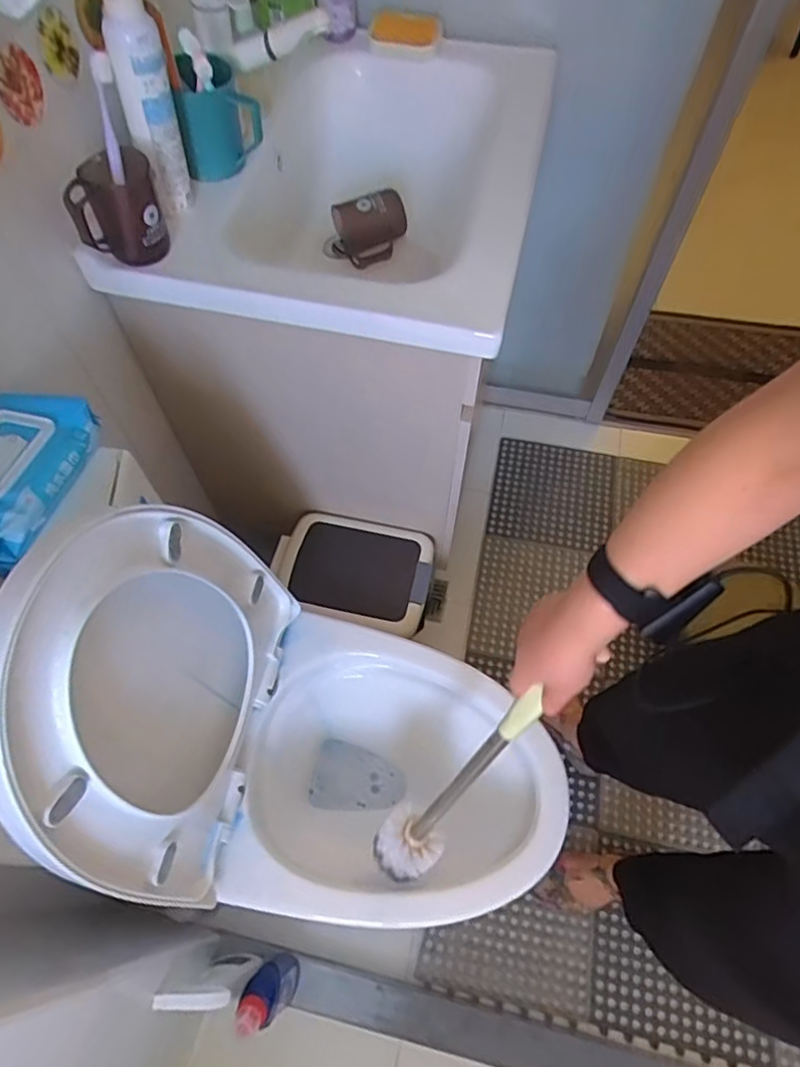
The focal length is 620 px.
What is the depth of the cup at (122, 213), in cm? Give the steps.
Edges: (104, 150), (137, 267)
True span ≈ 12.8 cm
Span in pixels = √((137 - 104)² + (267 - 150)²) = 122 px
Depth = focal length × true span / span in pixels = 620 × 12.8 / 122 = 65.0 cm
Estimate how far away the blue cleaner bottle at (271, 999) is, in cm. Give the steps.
Edges: (298, 960), (236, 1029)
True span ≈ 13.3 cm
Span in pixels = √((298 - 236)² + (1029 - 960)²) = 93 px
Depth = focal length × true span / span in pixels = 620 × 13.3 / 93 = 88.7 cm
